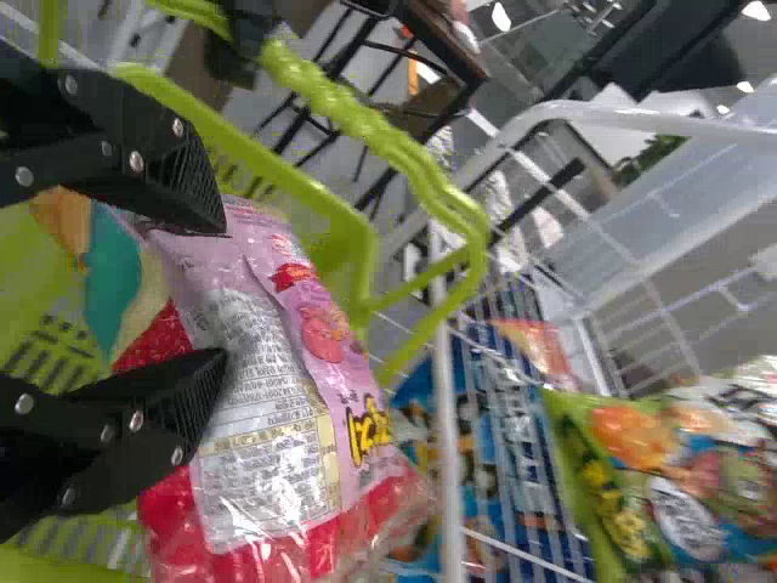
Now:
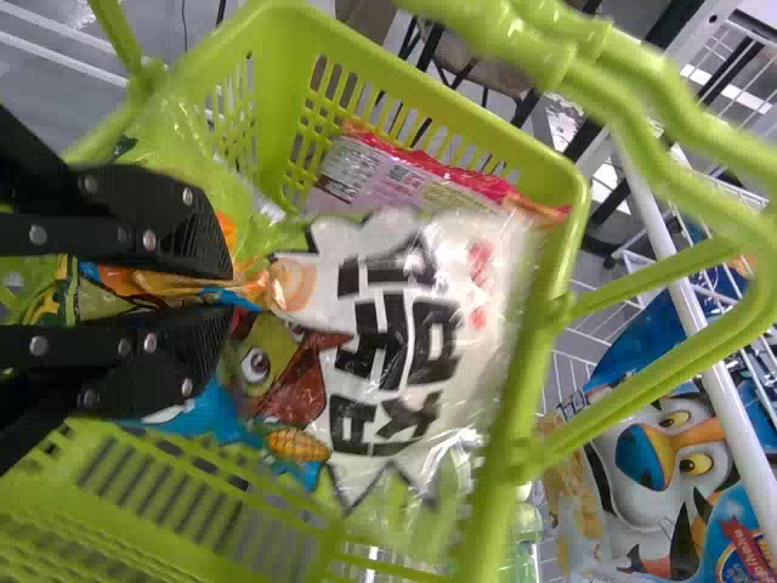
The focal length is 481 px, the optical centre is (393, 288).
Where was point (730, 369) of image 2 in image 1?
[480, 402]
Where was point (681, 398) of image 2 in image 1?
hidden
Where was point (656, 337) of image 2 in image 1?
hidden
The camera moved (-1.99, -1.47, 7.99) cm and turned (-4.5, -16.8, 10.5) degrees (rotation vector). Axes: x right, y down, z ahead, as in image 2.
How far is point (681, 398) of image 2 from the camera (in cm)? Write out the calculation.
Same point in image 1: hidden, so can't triangulate
Depth ≈ 39.6 cm
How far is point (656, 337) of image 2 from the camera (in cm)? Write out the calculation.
Same point in image 1: hidden, so can't triangulate
Depth ≈ 43.5 cm
